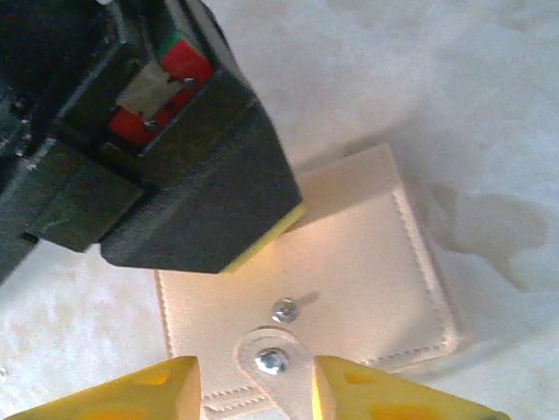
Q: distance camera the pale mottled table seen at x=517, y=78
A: 16 cm
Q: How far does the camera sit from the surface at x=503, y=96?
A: 16 cm
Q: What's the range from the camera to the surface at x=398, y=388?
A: 8 cm
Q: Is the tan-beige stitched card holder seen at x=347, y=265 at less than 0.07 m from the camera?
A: No
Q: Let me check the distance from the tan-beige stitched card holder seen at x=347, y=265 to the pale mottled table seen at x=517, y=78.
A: 9 cm
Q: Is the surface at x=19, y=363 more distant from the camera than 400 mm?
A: No
